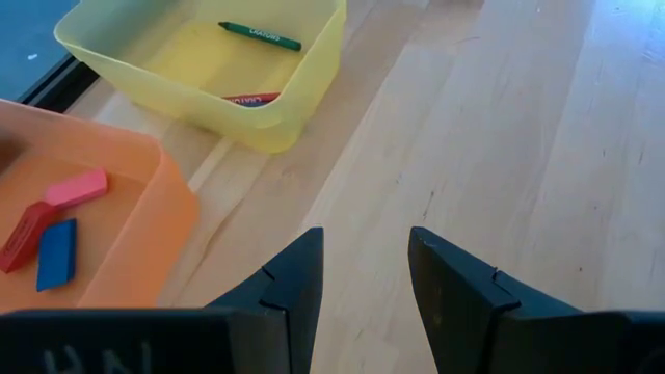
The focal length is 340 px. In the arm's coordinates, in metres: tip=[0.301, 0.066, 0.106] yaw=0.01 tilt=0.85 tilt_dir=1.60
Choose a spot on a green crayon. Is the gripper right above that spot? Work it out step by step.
Green crayon: pixel (234, 27)
Spot straight below the gripper: (357, 311)
Error right in the picture ≈ -0.108 m
Error up in the picture ≈ 0.255 m
Picture right, in the arm's axes = (cos(yaw), sin(yaw)) = (cos(0.01), sin(0.01)) = (1.000, 0.010)
Picture up, in the arm's axes = (-sin(yaw), cos(yaw)) = (-0.010, 1.000)
Move = error right · picture right + error up · picture up = -0.108 · (1.000, 0.010) + 0.255 · (-0.010, 1.000) = (-0.111, 0.254) m
Goal = tip + move = (0.301, 0.066) + (-0.111, 0.254) = (0.190, 0.320) m
Length of the move = √((-0.111)² + 0.254²) = 0.277 m
Lined up (within 0.02 m)? 0.277 ≥ 0.02, so no
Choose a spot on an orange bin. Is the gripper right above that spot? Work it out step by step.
Orange bin: pixel (137, 221)
Spot straight below the gripper: (357, 311)
Error right in the picture ≈ -0.122 m
Error up in the picture ≈ 0.039 m
Picture right, in the arm's axes = (cos(yaw), sin(yaw)) = (cos(0.01), sin(0.01)) = (1.000, 0.010)
Picture up, in the arm's axes = (-sin(yaw), cos(yaw)) = (-0.010, 1.000)
Move = error right · picture right + error up · picture up = -0.122 · (1.000, 0.010) + 0.039 · (-0.010, 1.000) = (-0.122, 0.038) m
Goal = tip + move = (0.301, 0.066) + (-0.122, 0.038) = (0.179, 0.104) m
Length of the move = √((-0.122)² + 0.038²) = 0.128 m
Lined up (within 0.02 m)? 0.128 ≥ 0.02, so no
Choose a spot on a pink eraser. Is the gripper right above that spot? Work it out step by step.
Pink eraser: pixel (70, 192)
Spot straight below the gripper: (357, 311)
Error right in the picture ≈ -0.214 m
Error up in the picture ≈ 0.086 m
Picture right, in the arm's axes = (cos(yaw), sin(yaw)) = (cos(0.01), sin(0.01)) = (1.000, 0.010)
Picture up, in the arm's axes = (-sin(yaw), cos(yaw)) = (-0.010, 1.000)
Move = error right · picture right + error up · picture up = -0.214 · (1.000, 0.010) + 0.086 · (-0.010, 1.000) = (-0.215, 0.084) m
Goal = tip + move = (0.301, 0.066) + (-0.215, 0.084) = (0.086, 0.150) m
Length of the move = √((-0.215)² + 0.084²) = 0.231 m
Lined up (within 0.02 m)? 0.231 ≥ 0.02, so no
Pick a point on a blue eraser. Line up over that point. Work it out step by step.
Blue eraser: pixel (56, 270)
Spot straight below the gripper: (357, 311)
Error right in the picture ≈ -0.205 m
Error up in the picture ≈ 0.027 m
Picture right, in the arm's axes = (cos(yaw), sin(yaw)) = (cos(0.01), sin(0.01)) = (1.000, 0.010)
Picture up, in the arm's axes = (-sin(yaw), cos(yaw)) = (-0.010, 1.000)
Move = error right · picture right + error up · picture up = -0.205 · (1.000, 0.010) + 0.027 · (-0.010, 1.000) = (-0.205, 0.025) m
Goal = tip + move = (0.301, 0.066) + (-0.205, 0.025) = (0.096, 0.091) m
Length of the move = √((-0.205)² + 0.025²) = 0.207 m
Already lined up (within 0.02 m)? 0.207 ≥ 0.02, so no
